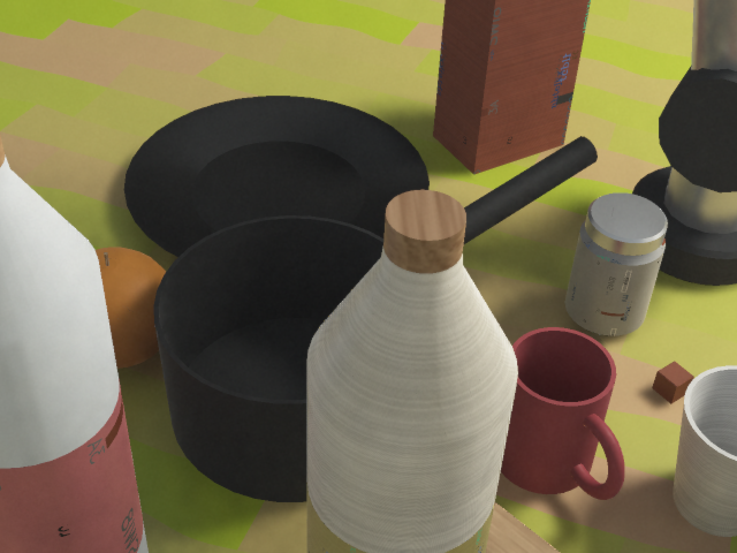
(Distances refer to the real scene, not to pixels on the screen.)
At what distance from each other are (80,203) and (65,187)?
0.087 ft

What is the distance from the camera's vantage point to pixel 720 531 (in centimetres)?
66.7

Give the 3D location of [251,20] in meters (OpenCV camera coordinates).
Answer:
(-0.121, -0.265, 1.130)

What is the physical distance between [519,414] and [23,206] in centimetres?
33.1

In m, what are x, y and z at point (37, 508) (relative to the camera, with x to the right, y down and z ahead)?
(-0.158, 0.110, 0.524)

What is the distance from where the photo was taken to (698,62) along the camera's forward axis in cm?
77.2

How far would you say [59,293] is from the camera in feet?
1.51

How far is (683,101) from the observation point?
2.521 ft

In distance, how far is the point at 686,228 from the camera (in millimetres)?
843

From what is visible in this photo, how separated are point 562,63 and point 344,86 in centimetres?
22.5

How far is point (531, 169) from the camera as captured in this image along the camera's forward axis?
0.76 metres

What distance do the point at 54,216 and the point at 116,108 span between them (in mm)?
550

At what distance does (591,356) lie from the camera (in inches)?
26.84

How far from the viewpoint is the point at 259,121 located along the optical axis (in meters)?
0.97

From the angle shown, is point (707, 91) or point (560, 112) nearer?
point (707, 91)

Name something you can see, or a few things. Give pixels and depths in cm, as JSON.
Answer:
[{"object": "jar", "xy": [616, 264], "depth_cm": 74.8}, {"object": "bottle", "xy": [409, 398], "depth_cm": 41.6}]
